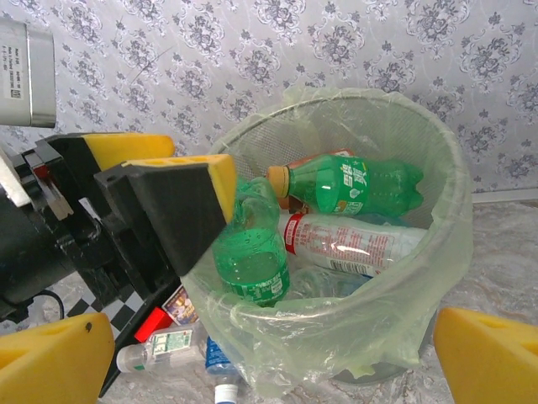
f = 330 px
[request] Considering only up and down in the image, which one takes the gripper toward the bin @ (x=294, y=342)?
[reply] Down
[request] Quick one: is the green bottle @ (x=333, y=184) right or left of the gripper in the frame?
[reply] Right
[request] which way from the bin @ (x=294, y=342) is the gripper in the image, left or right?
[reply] Left
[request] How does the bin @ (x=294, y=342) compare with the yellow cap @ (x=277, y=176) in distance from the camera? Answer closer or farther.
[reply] Closer
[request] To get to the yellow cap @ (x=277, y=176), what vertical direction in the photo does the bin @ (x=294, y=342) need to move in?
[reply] Up
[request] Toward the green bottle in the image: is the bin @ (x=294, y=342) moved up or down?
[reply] Up
